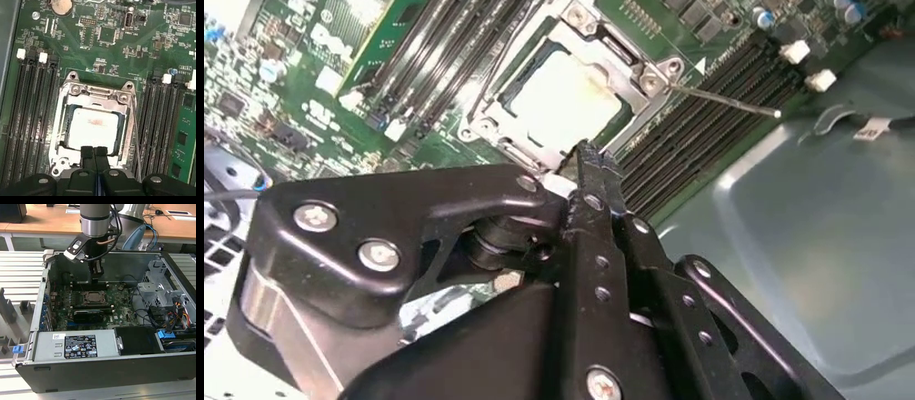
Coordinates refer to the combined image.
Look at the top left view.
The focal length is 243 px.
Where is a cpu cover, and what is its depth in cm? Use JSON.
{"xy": [96, 97], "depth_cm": 23.0}
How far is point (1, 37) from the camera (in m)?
0.21
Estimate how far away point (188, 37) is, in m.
0.24
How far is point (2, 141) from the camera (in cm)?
23.3
